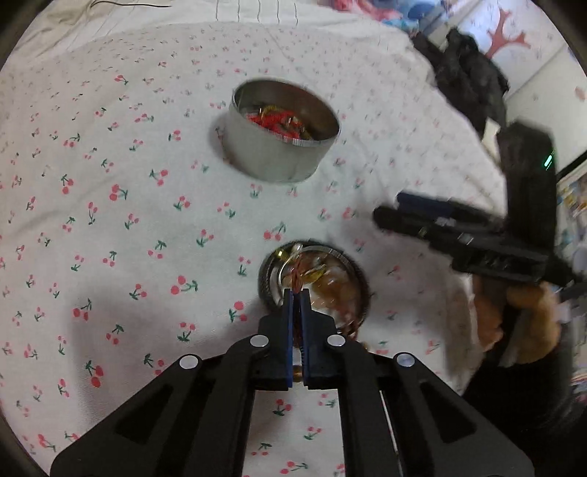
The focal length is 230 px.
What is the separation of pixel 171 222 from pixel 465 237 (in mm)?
184

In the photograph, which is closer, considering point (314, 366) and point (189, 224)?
point (314, 366)

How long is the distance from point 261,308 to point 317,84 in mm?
299

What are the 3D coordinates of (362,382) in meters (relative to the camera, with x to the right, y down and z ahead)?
(0.020, 0.041, 0.054)

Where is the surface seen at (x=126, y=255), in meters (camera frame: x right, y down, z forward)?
(-0.110, 0.010, 0.122)

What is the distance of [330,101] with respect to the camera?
258 mm

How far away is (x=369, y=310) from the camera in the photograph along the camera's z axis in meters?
0.170

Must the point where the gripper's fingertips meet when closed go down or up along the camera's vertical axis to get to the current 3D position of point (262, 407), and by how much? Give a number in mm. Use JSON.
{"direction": "down", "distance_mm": 63}

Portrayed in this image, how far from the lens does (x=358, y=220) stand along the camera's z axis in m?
0.204

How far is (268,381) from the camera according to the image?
0.206 feet

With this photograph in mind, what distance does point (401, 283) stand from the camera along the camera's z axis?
7.31 inches

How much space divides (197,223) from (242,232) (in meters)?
0.033

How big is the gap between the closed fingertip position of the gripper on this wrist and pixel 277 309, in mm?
17

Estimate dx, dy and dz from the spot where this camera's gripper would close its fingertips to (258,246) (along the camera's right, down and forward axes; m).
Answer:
(-0.024, -0.030, 0.029)

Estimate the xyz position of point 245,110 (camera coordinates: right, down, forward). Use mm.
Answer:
(-44, -124, 189)

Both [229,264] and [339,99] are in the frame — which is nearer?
[229,264]

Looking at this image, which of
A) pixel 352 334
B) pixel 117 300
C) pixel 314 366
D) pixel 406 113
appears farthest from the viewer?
pixel 406 113

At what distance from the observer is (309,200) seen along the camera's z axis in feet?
0.629

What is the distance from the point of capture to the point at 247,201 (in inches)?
6.58

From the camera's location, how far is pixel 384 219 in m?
0.147

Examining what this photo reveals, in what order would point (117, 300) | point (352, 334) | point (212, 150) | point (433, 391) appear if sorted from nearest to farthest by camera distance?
point (433, 391) → point (117, 300) → point (352, 334) → point (212, 150)

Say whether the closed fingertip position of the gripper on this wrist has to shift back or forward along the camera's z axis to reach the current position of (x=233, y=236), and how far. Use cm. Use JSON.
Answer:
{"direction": "forward", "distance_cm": 2.3}

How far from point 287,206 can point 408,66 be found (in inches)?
29.56

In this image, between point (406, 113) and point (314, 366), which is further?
point (406, 113)

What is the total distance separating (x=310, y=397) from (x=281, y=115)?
0.767ft

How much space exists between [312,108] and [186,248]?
0.577 feet

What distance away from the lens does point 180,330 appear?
0.378 feet
